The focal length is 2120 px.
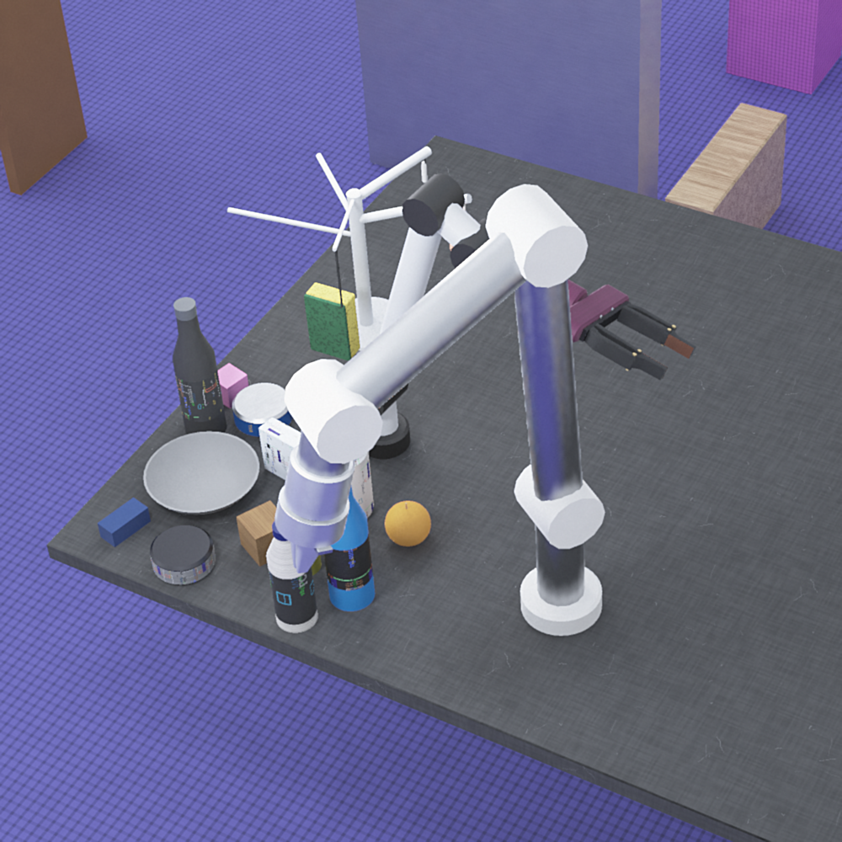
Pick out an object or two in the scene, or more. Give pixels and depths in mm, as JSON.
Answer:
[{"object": "bottle", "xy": [290, 588], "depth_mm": 2686}, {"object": "bowl", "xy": [201, 472], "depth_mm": 2969}]

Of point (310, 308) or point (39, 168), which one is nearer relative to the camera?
point (310, 308)

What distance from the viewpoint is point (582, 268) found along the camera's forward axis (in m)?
3.26

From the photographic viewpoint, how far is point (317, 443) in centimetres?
228.4

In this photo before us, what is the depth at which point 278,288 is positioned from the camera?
4.37 m

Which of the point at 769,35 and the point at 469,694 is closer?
the point at 469,694

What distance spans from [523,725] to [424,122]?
2.16 m

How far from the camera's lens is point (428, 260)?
268.7 centimetres

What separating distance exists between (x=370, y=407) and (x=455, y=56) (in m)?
2.19

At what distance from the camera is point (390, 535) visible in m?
2.83

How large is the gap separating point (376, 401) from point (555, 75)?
2071 mm

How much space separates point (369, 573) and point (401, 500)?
0.645 feet

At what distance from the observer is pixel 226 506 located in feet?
9.44

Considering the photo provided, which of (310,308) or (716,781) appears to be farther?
(310,308)

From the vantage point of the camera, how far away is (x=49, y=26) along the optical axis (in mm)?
4559

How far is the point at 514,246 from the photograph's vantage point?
2.29 metres

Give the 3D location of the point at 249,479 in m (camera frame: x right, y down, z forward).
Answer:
(-0.237, 0.081, 2.931)

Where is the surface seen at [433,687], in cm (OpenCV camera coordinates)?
(1.5, 33.5, 266.2)
